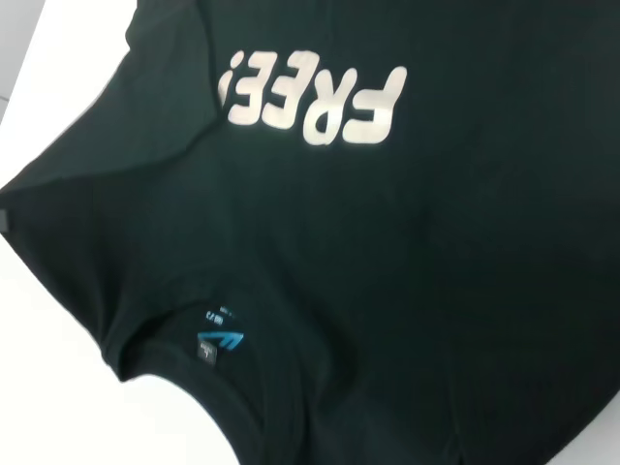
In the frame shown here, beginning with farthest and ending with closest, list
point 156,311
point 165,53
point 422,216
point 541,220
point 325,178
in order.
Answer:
point 165,53 → point 156,311 → point 325,178 → point 422,216 → point 541,220

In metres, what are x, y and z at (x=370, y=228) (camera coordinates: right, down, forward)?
(0.030, -0.004, 0.323)

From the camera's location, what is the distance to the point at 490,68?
29.9cm

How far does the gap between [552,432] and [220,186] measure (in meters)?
0.27

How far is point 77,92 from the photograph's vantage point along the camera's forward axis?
2.038ft

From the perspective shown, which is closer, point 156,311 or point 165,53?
point 156,311

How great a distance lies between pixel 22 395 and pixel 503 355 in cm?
45.4

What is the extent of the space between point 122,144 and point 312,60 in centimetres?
21.4

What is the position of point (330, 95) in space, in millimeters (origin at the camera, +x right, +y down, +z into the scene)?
(9, -88, 370)

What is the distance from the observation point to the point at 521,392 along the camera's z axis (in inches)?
9.83

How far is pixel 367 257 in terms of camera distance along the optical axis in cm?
31.9

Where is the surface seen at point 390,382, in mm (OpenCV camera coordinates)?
(37, 73, 291)

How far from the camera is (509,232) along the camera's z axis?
0.27 m

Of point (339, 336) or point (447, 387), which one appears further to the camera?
point (339, 336)

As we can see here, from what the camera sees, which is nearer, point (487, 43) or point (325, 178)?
point (487, 43)

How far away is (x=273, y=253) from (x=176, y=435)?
0.14 m

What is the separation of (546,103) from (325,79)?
0.490ft

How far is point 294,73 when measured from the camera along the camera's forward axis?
1.308 feet

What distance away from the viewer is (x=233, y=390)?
0.36 meters

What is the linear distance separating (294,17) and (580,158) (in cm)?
23.6

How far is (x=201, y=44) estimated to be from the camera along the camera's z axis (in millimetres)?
481

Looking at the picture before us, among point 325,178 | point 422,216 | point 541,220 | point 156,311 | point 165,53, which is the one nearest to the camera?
point 541,220

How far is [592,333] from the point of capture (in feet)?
0.78
